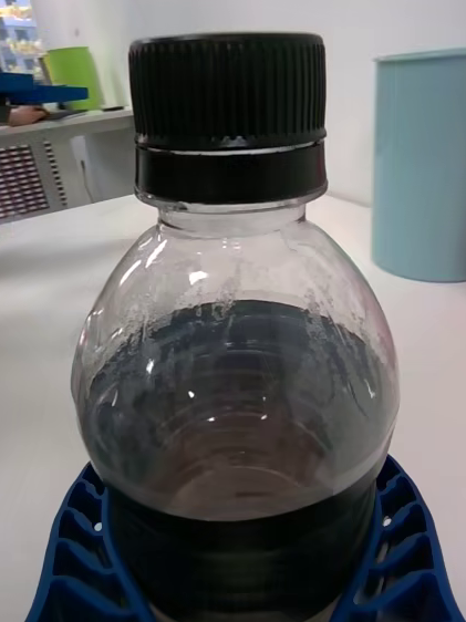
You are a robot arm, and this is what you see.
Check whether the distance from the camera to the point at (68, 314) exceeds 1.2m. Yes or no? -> No
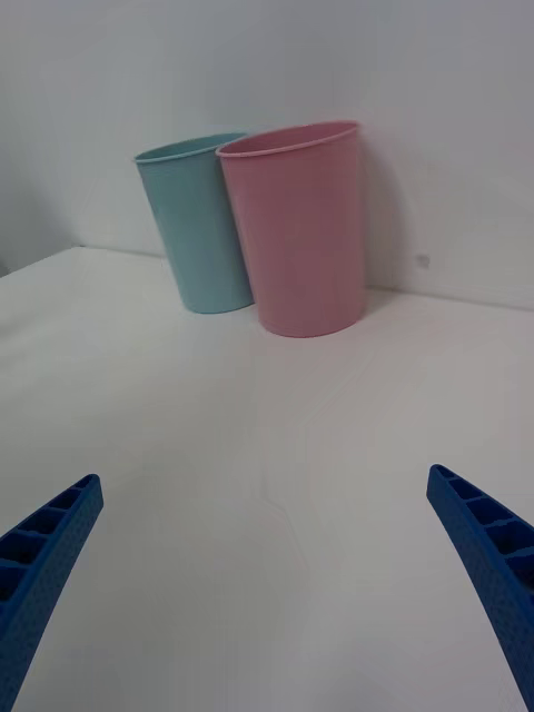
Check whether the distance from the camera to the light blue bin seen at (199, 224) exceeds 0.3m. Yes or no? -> Yes
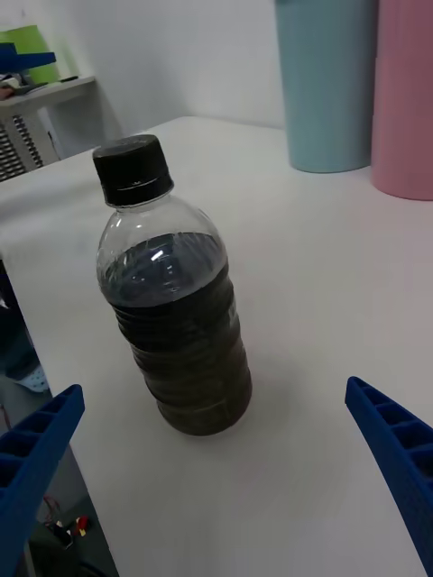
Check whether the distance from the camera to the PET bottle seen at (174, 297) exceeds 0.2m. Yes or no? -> No
